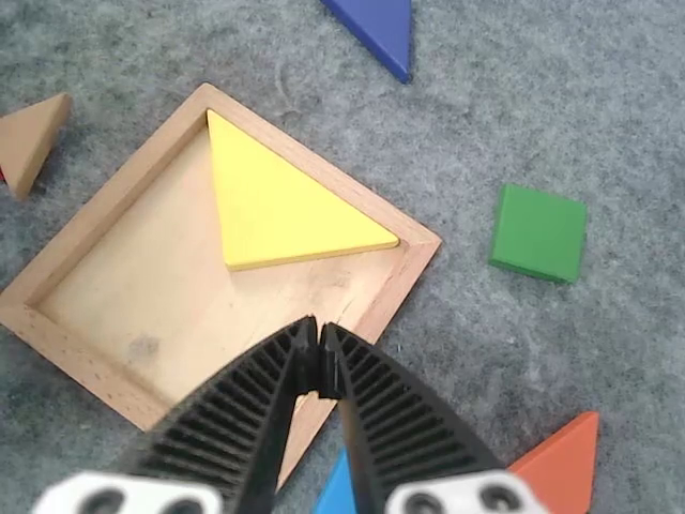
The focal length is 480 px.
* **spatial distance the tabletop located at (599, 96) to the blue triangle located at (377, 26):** 11 cm
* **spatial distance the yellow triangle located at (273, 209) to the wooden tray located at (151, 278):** 5 cm
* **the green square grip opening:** 4 cm
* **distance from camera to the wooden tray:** 19 cm
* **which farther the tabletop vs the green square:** The tabletop
